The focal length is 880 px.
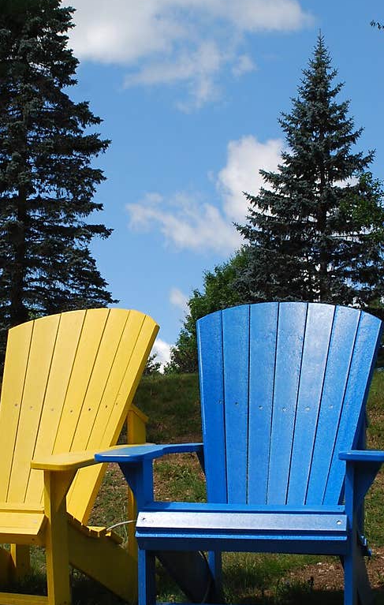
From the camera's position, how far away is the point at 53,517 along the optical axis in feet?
10.4

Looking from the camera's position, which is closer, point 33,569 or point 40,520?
point 40,520

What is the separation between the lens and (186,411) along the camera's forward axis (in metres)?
7.90

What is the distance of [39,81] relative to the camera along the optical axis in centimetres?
1926

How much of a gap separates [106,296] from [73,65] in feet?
18.0

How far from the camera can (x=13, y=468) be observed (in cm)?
395

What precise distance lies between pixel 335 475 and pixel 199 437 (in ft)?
11.8

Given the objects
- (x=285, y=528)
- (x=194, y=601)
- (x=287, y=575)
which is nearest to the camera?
(x=285, y=528)

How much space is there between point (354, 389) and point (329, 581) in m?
0.98

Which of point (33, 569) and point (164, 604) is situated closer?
point (164, 604)

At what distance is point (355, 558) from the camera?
9.76ft

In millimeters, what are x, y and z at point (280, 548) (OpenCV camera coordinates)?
(288, 807, 2886)

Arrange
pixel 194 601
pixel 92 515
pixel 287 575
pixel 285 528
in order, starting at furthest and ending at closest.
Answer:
pixel 92 515
pixel 287 575
pixel 194 601
pixel 285 528

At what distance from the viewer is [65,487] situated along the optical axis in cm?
321

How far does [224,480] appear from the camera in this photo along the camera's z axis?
12.0 feet

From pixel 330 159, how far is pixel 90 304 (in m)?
7.74

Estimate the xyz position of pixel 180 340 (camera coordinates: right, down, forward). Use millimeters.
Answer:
(-437, 1374, 31759)

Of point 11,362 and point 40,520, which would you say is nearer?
point 40,520

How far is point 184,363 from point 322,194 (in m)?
9.30

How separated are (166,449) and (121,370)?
0.62 meters

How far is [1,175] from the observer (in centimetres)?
1836

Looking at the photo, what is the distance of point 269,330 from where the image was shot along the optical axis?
385 cm

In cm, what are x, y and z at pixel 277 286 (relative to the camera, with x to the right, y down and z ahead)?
(202, -37, 2108)
